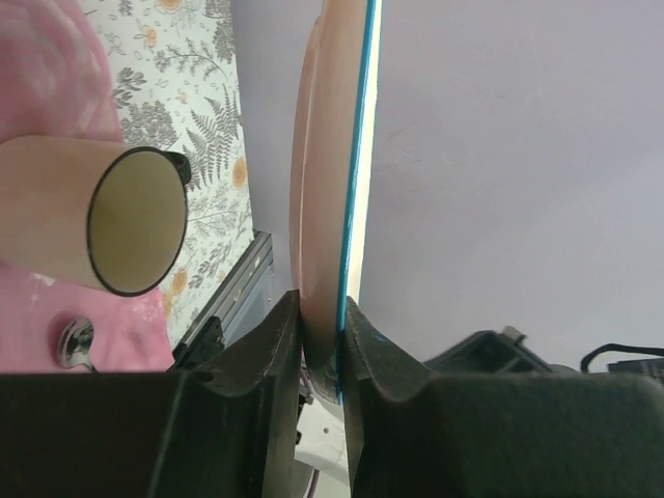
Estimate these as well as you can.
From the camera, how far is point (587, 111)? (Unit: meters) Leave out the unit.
0.449
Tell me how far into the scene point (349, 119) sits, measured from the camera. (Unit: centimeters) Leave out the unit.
9.6
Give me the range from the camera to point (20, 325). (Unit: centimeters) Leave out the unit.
26.0
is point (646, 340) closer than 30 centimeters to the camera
no
